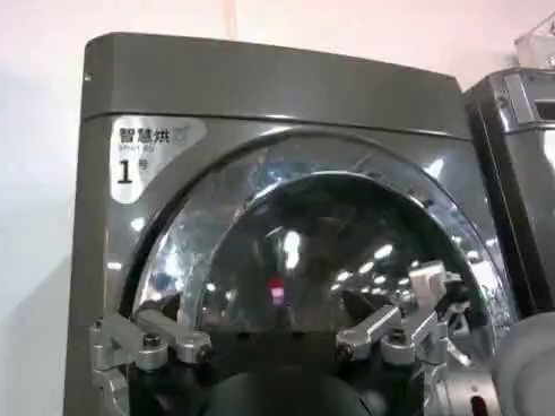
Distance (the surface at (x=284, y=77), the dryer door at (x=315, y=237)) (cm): 25.1
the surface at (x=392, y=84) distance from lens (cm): 64.6
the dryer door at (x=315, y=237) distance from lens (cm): 57.8
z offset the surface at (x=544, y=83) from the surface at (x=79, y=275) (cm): 32.6
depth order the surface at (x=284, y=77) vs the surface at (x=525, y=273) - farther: surface at (x=525, y=273)
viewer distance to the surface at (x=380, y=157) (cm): 58.7
